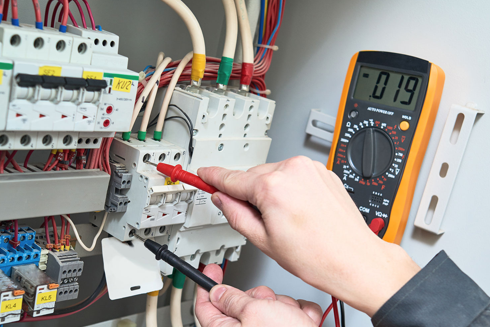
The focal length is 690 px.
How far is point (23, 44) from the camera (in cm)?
51.5
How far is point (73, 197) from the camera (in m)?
0.589
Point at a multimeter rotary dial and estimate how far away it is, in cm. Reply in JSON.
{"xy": [370, 152], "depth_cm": 72.7}
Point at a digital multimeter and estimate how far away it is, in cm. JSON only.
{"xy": [385, 135], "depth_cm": 71.7}
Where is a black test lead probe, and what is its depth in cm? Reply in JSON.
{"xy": [178, 263], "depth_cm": 60.5}
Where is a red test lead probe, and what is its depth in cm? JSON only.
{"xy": [182, 176], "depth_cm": 59.5}
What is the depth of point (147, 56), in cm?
76.0
